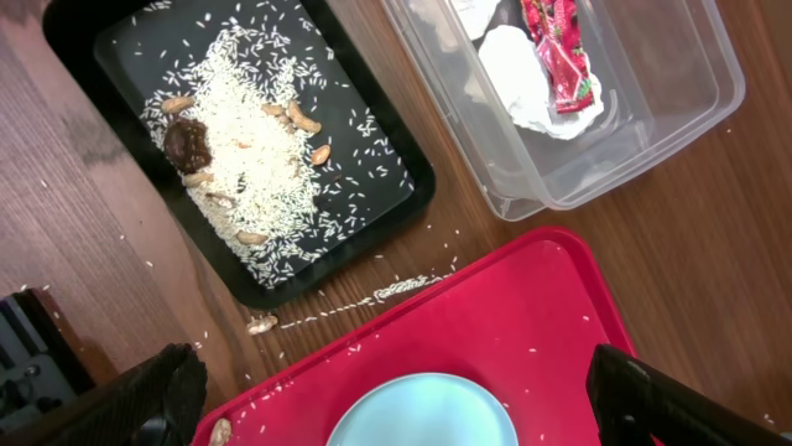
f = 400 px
how far left-right is the black tray at (87,24) relative to the hand
[cm] Answer: 23.9 cm to the left
How far left or right of the fingertips is the brown scrap at (303,123), in cm? Answer: 8.0 cm to the left
Along the approach direction, how far is the brown scrap at (303,123) past the fingertips, in cm? Answer: About 27.7 cm
Seen from my wrist camera, is the black tray at (87,24) above or below my line, and how far, in cm? Answer: 7.5 cm up
For alignment with the small light blue bowl at (430,409), how should the TCP move sideways and vertically in the tool frame, in cm? Answer: 3.1 cm to the right / 24.6 cm down
Would a 51 cm advance of the TCP along its approach vector fall short of the black tray at (87,24)? Answer: No
Depth reading at the small light blue bowl at (430,409), in cm? Answer: About 37.2 cm
